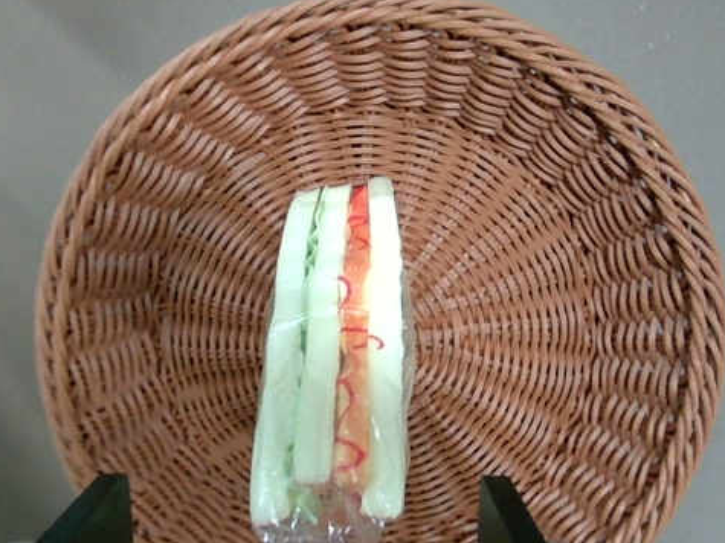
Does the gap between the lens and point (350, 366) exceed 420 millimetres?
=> No.
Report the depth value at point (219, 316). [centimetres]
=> Close to 29.2 centimetres.
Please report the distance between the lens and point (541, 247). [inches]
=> Approximately 11.2 inches.
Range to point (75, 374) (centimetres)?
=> Roughly 25.9 centimetres.
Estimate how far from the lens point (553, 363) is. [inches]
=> It's roughly 11.3 inches from the lens.
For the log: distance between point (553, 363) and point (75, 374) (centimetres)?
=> ~22.3 centimetres
